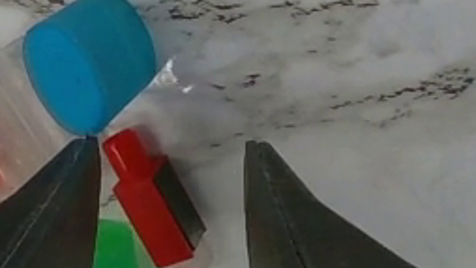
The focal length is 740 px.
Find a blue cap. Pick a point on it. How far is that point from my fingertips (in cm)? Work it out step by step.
Where the fingertips would meet: at (172, 161), depth: about 14.9 cm
Blue cap: at (89, 55), depth: about 14.9 cm
Forward = object depth - fingertip depth = 14.9 - 14.9 = 0.0 cm
Right of the fingertips: about -1.7 cm
Down from the fingertips: about -2.2 cm
Distance = sqrt(forward^2 + right^2 + down^2) = sqrt(0.0^2 + (-1.7)^2 + (-2.2)^2) = 2.8 cm
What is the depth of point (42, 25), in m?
0.149
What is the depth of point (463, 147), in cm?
16.4
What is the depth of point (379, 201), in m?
0.174
